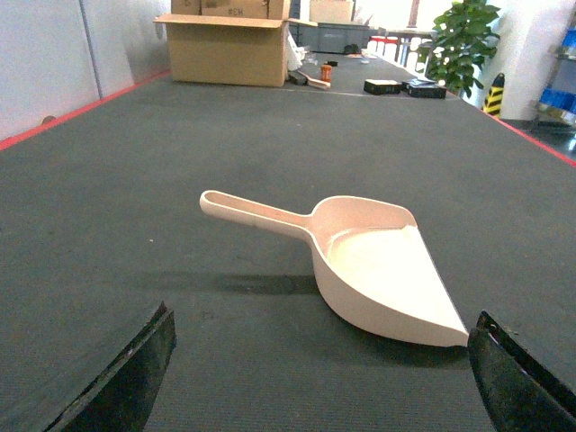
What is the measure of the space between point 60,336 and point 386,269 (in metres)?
0.343

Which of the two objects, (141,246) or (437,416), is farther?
(141,246)

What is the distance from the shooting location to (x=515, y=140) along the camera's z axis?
93.9 centimetres

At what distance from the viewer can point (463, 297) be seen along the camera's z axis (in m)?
0.397

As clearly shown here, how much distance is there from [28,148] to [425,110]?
113.7 centimetres

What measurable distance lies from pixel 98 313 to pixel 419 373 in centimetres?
31.1

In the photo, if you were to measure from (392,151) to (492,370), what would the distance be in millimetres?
799

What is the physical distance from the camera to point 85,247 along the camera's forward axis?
449 mm

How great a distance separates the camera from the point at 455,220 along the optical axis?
550mm

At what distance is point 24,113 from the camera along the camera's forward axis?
878 mm

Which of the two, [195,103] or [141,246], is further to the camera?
[195,103]

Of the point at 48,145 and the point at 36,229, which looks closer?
the point at 36,229

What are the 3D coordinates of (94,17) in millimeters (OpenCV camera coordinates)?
(-650, -652, 1143)

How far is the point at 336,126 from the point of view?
102.5 centimetres

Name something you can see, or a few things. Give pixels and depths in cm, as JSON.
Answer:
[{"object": "tray", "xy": [378, 265], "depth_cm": 43.5}]

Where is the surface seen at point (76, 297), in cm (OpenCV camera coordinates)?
(-23.2, 8.1, 37.2)

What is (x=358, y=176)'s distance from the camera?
70.3cm

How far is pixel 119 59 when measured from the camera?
131.5 cm
